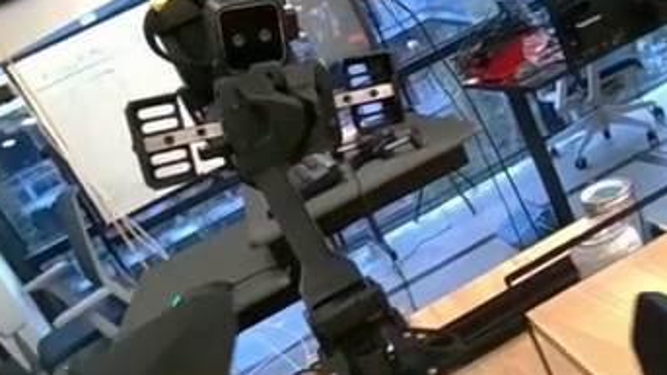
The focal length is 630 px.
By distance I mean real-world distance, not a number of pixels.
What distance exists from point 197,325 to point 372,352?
2.066ft

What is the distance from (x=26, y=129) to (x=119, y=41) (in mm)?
811

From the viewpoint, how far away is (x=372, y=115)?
18.18 inches

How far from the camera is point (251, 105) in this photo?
1.303ft

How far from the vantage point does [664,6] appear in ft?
7.260

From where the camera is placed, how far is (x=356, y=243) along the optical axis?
3790 mm

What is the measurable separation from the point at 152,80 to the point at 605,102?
2340mm

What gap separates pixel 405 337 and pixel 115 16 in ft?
9.191

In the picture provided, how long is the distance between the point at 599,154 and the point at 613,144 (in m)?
0.102

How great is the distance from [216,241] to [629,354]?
48.35 inches

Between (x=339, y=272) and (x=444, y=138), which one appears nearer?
(x=339, y=272)

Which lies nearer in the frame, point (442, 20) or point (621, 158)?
point (621, 158)

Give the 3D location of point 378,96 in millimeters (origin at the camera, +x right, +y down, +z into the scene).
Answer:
(34, -66, 458)

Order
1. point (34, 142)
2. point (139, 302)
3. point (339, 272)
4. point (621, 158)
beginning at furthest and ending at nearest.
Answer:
point (34, 142) → point (621, 158) → point (139, 302) → point (339, 272)

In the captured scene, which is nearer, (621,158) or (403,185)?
(403,185)

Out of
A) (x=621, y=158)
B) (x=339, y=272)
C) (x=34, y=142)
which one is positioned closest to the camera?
(x=339, y=272)

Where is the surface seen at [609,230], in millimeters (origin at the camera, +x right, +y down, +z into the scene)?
(260, 40, 570)

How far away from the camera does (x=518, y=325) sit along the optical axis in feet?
2.328

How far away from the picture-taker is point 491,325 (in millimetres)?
726

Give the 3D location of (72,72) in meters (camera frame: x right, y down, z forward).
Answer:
(-1.220, -0.539, 3.110)

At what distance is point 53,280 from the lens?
3.238 metres

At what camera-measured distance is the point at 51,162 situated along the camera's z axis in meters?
3.536

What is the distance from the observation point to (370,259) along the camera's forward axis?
11.608 feet
